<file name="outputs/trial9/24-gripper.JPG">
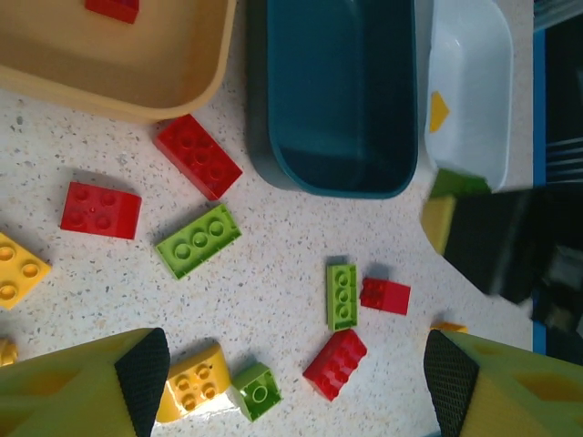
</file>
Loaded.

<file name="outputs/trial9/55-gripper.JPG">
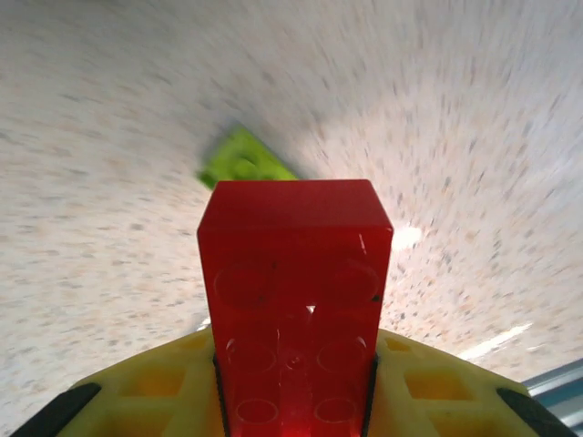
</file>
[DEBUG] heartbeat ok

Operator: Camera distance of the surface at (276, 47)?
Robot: 16.1 centimetres
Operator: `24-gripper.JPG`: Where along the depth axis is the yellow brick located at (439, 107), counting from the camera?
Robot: 41.4 centimetres
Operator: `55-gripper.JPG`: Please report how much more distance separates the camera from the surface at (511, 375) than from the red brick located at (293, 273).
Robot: 16.0 centimetres
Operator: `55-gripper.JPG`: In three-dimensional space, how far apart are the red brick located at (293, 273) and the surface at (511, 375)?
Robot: 23.0 centimetres
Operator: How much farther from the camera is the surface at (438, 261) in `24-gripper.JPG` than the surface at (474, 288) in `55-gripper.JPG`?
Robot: 25.7 centimetres
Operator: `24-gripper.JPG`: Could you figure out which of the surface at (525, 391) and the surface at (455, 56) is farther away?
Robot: the surface at (455, 56)
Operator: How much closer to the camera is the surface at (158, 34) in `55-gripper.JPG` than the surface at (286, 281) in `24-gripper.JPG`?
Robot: 17.6 centimetres
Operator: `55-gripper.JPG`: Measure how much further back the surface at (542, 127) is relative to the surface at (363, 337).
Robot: 11.1 centimetres
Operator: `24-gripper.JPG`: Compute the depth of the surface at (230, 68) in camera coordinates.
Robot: 30.9 centimetres
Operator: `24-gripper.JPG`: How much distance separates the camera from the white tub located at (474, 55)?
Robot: 48.2 centimetres
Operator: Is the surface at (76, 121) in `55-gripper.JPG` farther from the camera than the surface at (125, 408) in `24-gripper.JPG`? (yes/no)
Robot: yes
